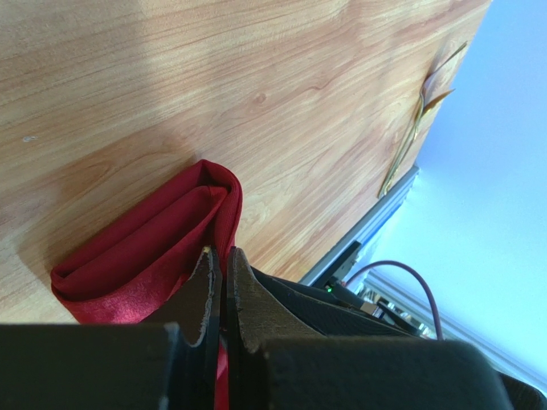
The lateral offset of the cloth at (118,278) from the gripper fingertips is 1.7 inches left.
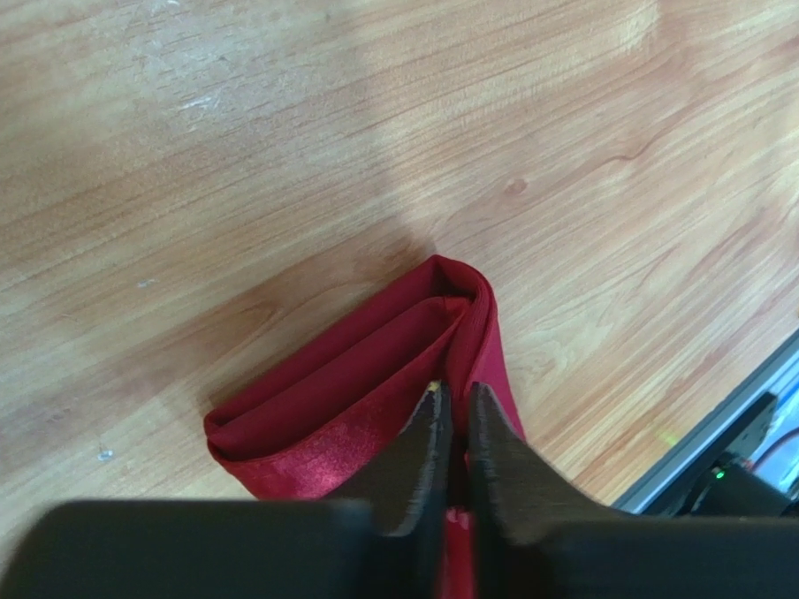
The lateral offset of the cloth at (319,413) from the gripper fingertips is 1.5 inches left.
